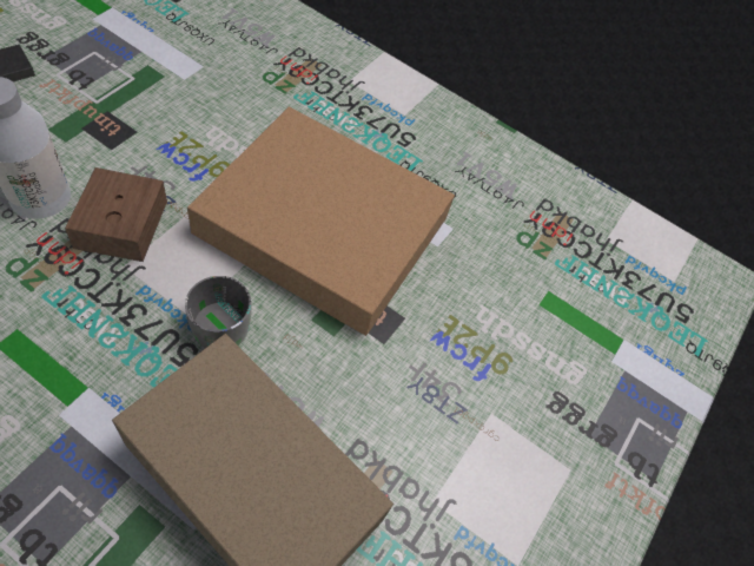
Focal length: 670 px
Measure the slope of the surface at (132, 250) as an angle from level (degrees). Approx. 90°
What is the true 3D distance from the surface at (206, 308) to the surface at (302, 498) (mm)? Approx. 188 millimeters
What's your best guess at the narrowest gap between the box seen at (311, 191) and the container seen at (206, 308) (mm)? Approx. 35 millimeters
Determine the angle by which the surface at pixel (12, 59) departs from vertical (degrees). Approx. 90°
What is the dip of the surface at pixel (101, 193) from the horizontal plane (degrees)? Approx. 0°
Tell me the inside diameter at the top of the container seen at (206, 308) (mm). Approx. 46 millimeters
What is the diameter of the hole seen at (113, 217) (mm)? Approx. 13 millimeters
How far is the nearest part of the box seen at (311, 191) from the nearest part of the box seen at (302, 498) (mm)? Approx. 82 millimeters
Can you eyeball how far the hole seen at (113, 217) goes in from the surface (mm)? Approx. 4 millimeters
